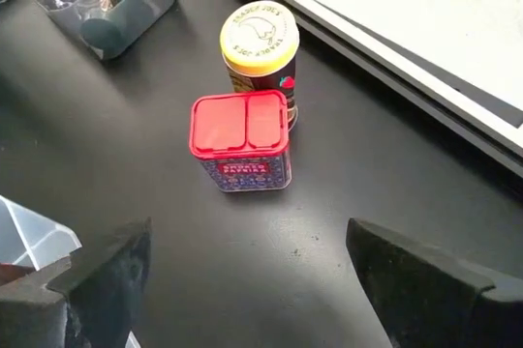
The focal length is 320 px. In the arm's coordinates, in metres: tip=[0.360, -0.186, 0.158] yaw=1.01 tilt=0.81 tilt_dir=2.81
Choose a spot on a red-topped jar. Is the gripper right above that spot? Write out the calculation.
Red-topped jar: pixel (238, 140)
Spot straight below the gripper: (280, 277)
Error right in the image ≈ -0.016 m
Error up in the image ≈ 0.076 m
Image right, in the arm's axes = (cos(yaw), sin(yaw)) = (cos(1.01), sin(1.01)) = (0.532, 0.847)
Image up, in the arm's axes = (-sin(yaw), cos(yaw)) = (-0.847, 0.532)
Move = error right × image right + error up × image up = -0.016 × (0.532, 0.847) + 0.076 × (-0.847, 0.532) = (-0.073, 0.027) m
Goal = tip + move = (0.360, -0.186) + (-0.073, 0.027) = (0.287, -0.159) m
Length of the move = √((-0.073)² + 0.027²) = 0.078 m
Lined up (within 0.02 m)? 0.078 ≥ 0.02, so no
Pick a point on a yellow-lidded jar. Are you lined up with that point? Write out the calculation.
Yellow-lidded jar: pixel (261, 48)
Spot straight below the gripper: (280, 277)
Error right in the image ≈ 0.004 m
Error up in the image ≈ 0.123 m
Image right, in the arm's axes = (cos(yaw), sin(yaw)) = (cos(1.01), sin(1.01)) = (0.532, 0.847)
Image up, in the arm's axes = (-sin(yaw), cos(yaw)) = (-0.847, 0.532)
Move = error right × image right + error up × image up = 0.004 × (0.532, 0.847) + 0.123 × (-0.847, 0.532) = (-0.102, 0.069) m
Goal = tip + move = (0.360, -0.186) + (-0.102, 0.069) = (0.258, -0.117) m
Length of the move = √((-0.102)² + 0.069²) = 0.123 m
Lined up (within 0.02 m)? 0.123 ≥ 0.02, so no
